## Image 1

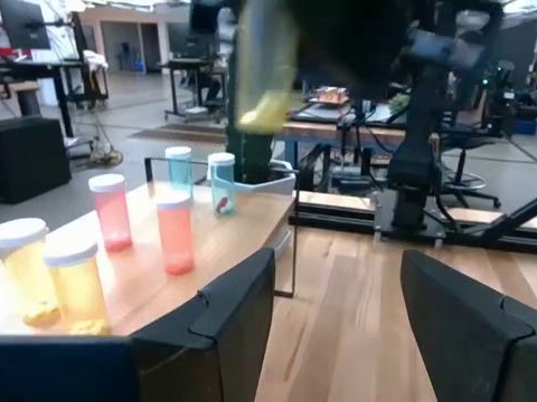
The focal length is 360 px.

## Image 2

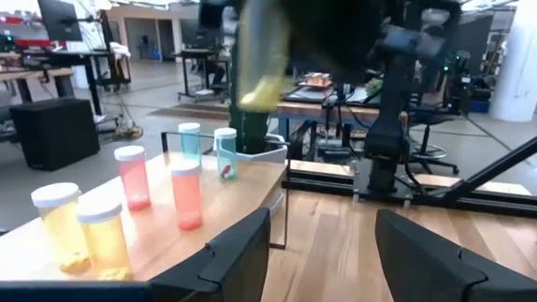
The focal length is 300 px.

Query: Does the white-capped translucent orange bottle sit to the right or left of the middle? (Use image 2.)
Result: left
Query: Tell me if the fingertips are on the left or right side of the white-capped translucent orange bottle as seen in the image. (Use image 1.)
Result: right
